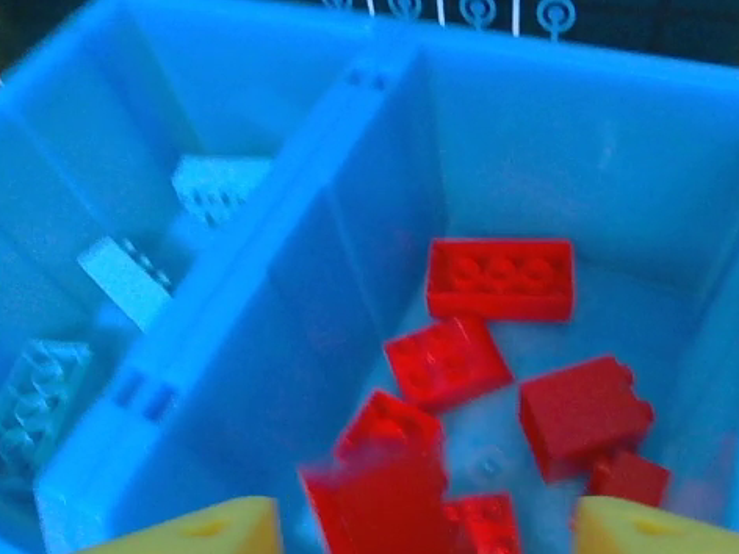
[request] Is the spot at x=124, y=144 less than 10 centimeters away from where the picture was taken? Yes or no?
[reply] no
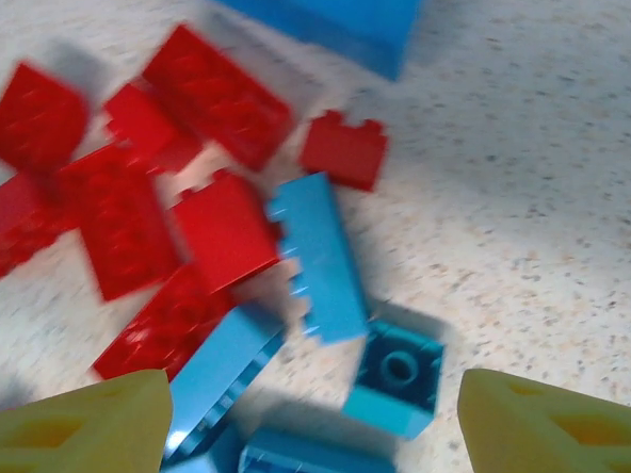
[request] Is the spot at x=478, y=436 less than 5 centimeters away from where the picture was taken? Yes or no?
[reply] no
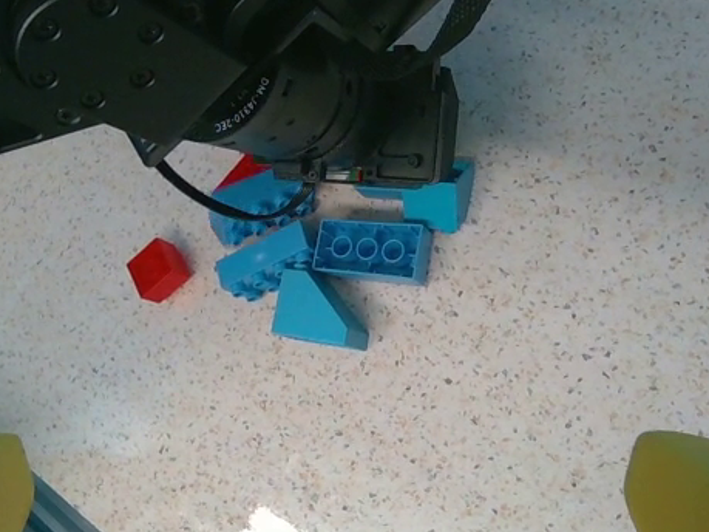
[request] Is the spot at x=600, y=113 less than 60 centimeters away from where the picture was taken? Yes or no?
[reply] yes
